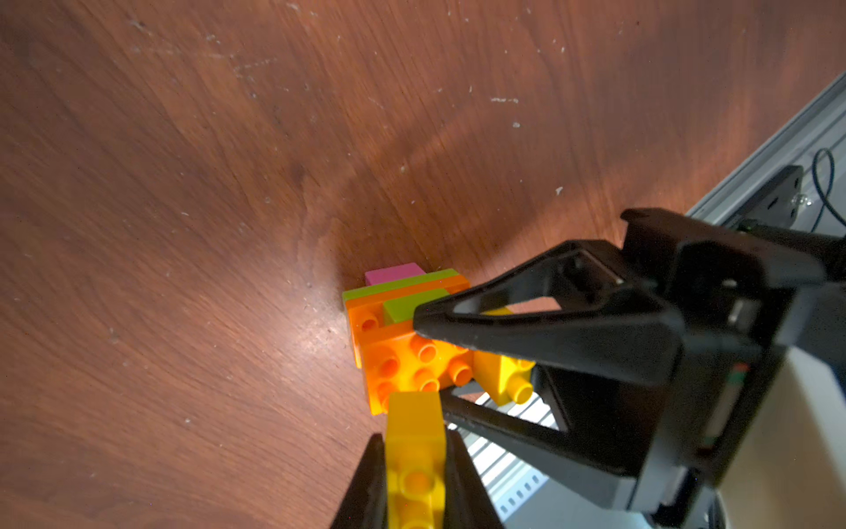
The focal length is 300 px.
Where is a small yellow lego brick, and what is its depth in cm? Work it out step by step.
Position in the image: (415, 437)
Edge pixels: (385, 460), (445, 460)
Span in the image = 445 - 385 = 60 px
True span: about 1.4 cm
Depth = focal length * true span / span in the image = 300 * 1.4 / 60 = 7.0 cm
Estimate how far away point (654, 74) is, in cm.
20.2
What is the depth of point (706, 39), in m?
0.21
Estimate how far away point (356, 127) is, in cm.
14.6
